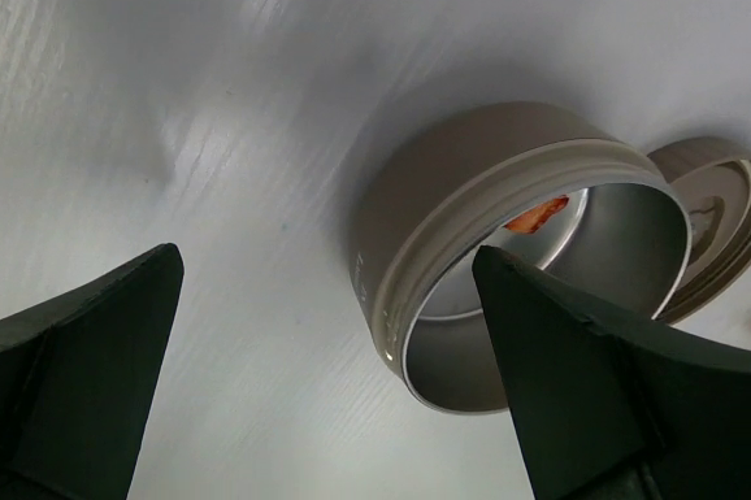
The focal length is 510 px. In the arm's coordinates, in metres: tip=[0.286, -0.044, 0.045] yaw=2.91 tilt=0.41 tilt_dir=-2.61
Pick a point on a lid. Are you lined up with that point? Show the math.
Lid: pixel (706, 169)
Spot straight below the gripper: (300, 190)
Error right in the picture: about 0.186 m
Error up in the picture: about -0.016 m (measured parallel to the ground, though from here the point appears above the landing spot)
Picture right, in the arm's axes = (cos(yaw), sin(yaw)) = (cos(2.91), sin(2.91)) = (-0.973, 0.230)
Picture up, in the arm's axes = (-sin(yaw), cos(yaw)) = (-0.230, -0.973)
Move = error right * picture right + error up * picture up = 0.186 * (-0.973, 0.230) + (-0.016) * (-0.230, -0.973) = (-0.177, 0.058) m
Target = tip + move = (0.286, -0.044) + (-0.177, 0.058) = (0.109, 0.014) m
Length of the move = sqrt((-0.177)^2 + 0.058^2) = 0.186 m
Lined up (within 0.02 m)? 0.186 >= 0.02, so no
